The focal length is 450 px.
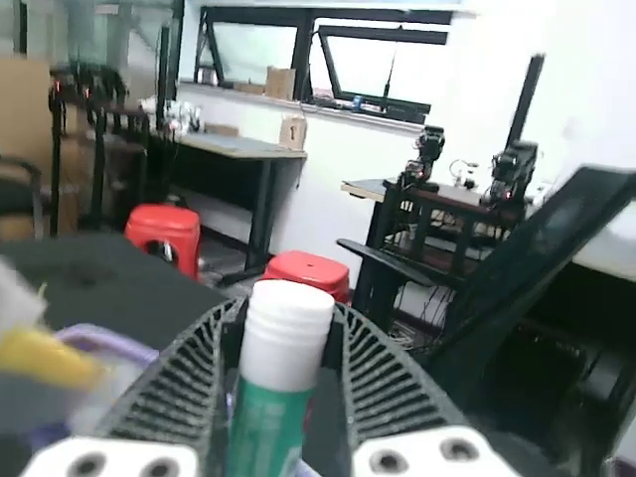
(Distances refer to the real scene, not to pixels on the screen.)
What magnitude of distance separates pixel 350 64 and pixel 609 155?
1147 millimetres

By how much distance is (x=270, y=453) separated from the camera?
4.75 inches

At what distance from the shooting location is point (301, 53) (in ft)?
7.291

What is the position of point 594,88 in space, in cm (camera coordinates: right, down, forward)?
(89.7, -45.5, 143.6)

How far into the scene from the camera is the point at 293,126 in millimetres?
2220

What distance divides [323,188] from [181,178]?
32.10 inches

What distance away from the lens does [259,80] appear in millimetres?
2413

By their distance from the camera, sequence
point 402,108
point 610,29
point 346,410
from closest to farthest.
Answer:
1. point 346,410
2. point 610,29
3. point 402,108

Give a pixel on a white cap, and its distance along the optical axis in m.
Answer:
(286, 313), 0.110 m

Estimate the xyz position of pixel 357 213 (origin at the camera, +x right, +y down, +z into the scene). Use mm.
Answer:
(209, -88, 2085)

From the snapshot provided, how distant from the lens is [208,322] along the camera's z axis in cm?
11.2

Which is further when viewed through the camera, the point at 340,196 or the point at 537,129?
the point at 340,196

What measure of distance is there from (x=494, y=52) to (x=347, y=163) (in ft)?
2.473

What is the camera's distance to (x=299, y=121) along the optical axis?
219.8 centimetres

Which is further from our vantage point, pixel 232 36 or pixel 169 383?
pixel 232 36

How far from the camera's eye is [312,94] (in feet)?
7.287

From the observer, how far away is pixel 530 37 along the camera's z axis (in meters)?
1.532

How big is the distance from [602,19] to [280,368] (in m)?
1.725
